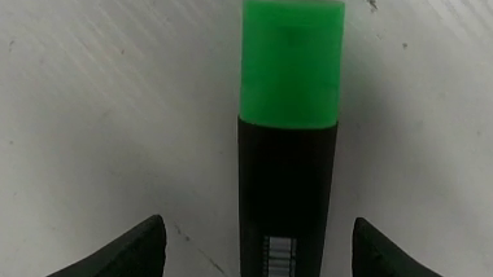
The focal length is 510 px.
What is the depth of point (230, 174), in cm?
15.9
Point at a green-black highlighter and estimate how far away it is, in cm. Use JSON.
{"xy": [293, 35], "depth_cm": 12.6}
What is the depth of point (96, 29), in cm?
14.4
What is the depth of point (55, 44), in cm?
14.7
